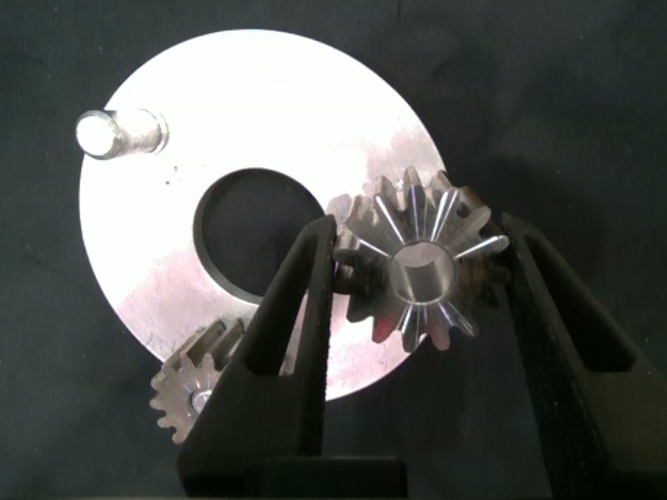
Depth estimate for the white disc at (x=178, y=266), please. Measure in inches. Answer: roughly 7.0in
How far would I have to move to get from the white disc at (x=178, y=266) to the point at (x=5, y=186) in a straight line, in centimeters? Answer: roughly 7.6cm
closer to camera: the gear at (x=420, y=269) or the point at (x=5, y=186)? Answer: the gear at (x=420, y=269)
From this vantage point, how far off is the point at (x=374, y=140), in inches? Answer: roughly 6.0in
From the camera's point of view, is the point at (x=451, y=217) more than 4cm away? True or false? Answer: true
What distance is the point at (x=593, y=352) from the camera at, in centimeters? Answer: roughly 8.2cm
